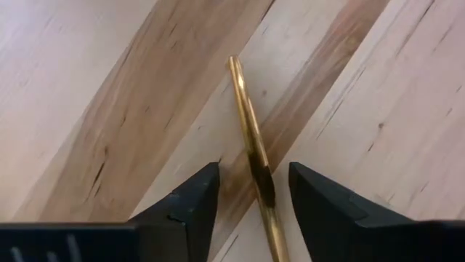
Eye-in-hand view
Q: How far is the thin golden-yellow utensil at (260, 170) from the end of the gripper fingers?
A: My estimate: 0.4 inches.
